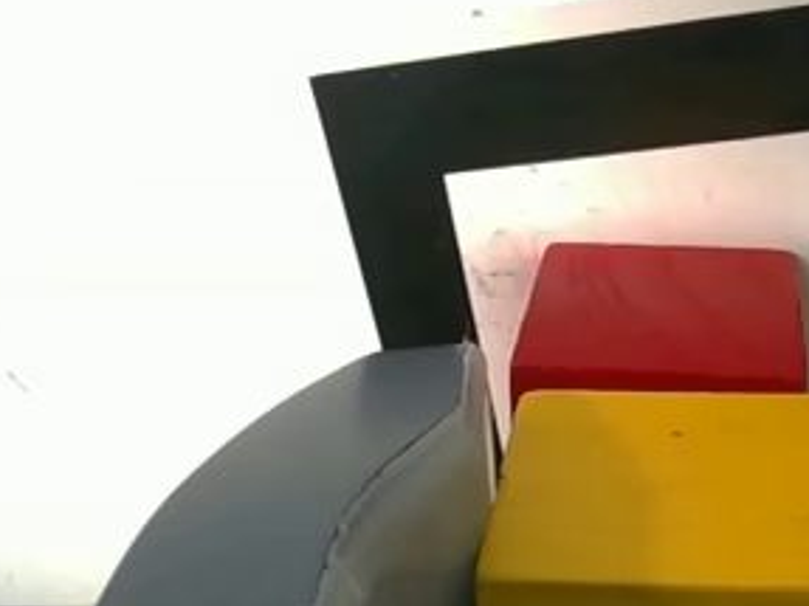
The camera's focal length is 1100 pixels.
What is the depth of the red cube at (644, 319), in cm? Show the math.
Real size ≈ 4.1 cm
Edges: (521, 327), (802, 310)
Apparent size = √((802 − 521)² + (327 − 310)²) = 282 px
Depth = focal length × real size ÷ apparent size = 1100 × 4.1 ÷ 282 = 16.0 cm
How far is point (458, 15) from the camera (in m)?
0.163
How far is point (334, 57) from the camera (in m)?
0.170
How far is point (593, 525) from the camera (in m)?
0.112
